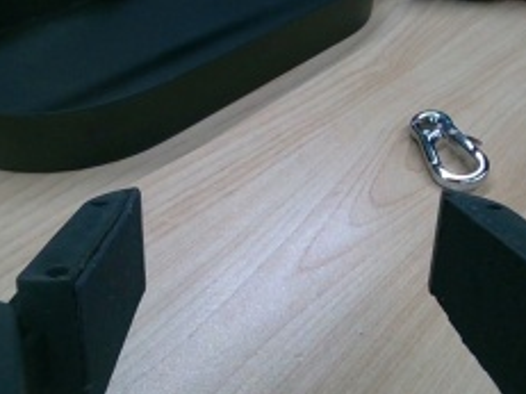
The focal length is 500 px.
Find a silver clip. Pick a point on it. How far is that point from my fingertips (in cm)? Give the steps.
Where the fingertips would meet: at (283, 229), depth ≈ 11.4 cm
Silver clip: at (433, 128), depth ≈ 22.5 cm
Forward = object depth - fingertip depth = 22.5 - 11.4 = 11.1 cm
Right of the fingertips ≈ 7.8 cm
Down from the fingertips ≈ -3.8 cm
Distance = √(forward² + right² + down²) = √(11.1² + 7.8² + (-3.8)²) = 14.1 cm
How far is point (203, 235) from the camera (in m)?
0.190
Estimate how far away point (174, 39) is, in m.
0.294
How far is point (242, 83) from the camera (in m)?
0.249
